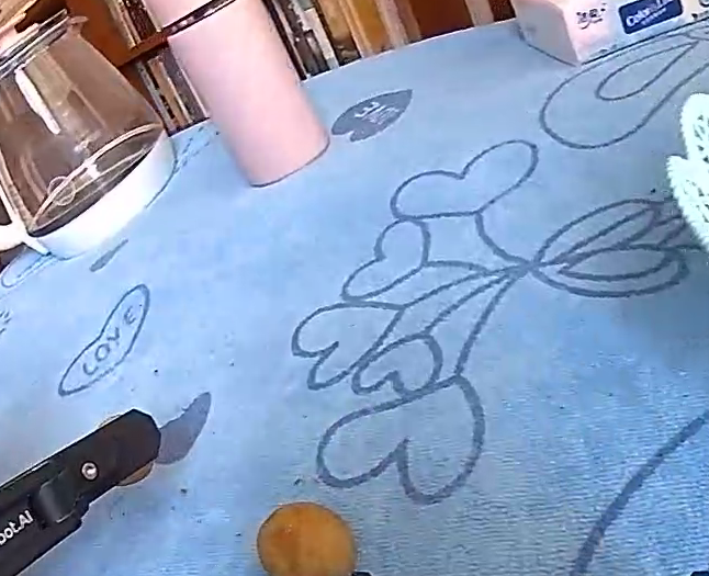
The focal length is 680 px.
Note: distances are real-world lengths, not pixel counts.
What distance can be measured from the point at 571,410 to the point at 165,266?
0.972ft

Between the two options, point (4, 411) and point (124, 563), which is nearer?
point (124, 563)

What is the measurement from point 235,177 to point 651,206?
320 millimetres

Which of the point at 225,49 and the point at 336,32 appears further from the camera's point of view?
the point at 336,32

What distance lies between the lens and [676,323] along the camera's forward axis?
0.654 feet

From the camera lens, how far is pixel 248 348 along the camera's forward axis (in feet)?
0.988

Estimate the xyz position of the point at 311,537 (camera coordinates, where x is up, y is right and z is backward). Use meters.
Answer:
(-0.067, -0.014, -0.175)

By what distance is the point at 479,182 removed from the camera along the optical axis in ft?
1.057

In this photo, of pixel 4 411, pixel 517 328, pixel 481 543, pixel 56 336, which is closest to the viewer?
pixel 481 543

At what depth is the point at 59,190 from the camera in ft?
1.694

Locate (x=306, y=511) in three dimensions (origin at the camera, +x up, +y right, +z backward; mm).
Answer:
(-61, -15, -181)

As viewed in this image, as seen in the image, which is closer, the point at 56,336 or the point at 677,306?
the point at 677,306

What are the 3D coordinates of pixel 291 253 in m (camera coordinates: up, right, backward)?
(0.018, -0.033, -0.351)

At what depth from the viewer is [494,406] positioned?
0.676 feet

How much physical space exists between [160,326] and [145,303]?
0.038 meters

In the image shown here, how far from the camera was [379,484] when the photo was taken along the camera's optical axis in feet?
0.668

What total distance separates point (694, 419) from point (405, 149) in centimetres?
25.9

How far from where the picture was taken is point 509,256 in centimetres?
26.6

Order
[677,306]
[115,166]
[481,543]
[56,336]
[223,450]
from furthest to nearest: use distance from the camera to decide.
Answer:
[115,166] → [56,336] → [223,450] → [677,306] → [481,543]

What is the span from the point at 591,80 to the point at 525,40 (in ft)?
0.391

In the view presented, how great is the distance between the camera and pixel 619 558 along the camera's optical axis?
14.7 cm

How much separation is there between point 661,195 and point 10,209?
527mm

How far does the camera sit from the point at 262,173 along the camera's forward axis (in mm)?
449
